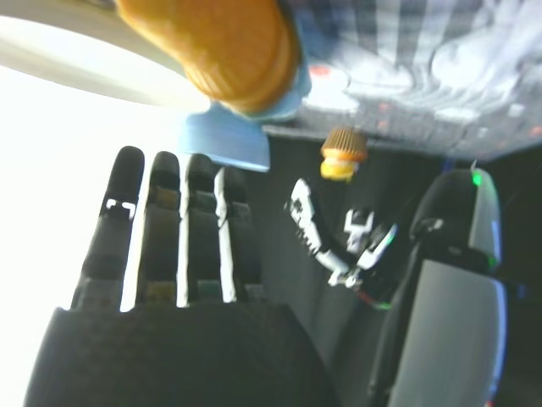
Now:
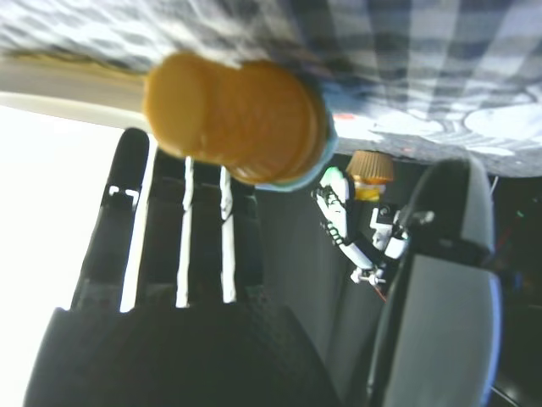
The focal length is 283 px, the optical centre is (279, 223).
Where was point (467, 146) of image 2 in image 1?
[437, 108]
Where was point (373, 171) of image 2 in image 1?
[349, 148]
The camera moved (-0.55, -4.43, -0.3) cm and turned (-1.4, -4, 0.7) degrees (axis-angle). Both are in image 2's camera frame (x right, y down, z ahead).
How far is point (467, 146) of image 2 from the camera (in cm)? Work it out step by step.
Same point in image 1: (437, 108)
Lens distortion: small
Without the rotation = (437, 108) rotated by (1.4, 4, -0.7) degrees = (464, 92)
Shift in y = 92 - 146 = -54 px
Pixels from centre = 92 - 223 = -131 px
Depth = (focal length * move down - pixels from centre * move ahead) / shift = (283 * (-4.43) - (-131) * (-0.3)) / (-54) = (-1253.69 - 39.3) / (-54) = -1292.99 / (-54) = 23.9 cm
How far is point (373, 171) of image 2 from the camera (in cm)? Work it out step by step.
Same point in image 1: (349, 148)
Lens distortion: small
Without the rotation = (349, 148) rotated by (1.4, 4, -0.7) degrees = (370, 138)
Shift in y = 138 - 171 = -33 px
Pixels from centre = 138 - 223 = -85 px
Depth = (focal length * move down - pixels from centre * move ahead) / shift = (283 * (-4.43) - (-85) * (-0.3)) / (-33) = (-1253.69 - 25.5) / (-33) = -1279.19 / (-33) = 38.8 cm
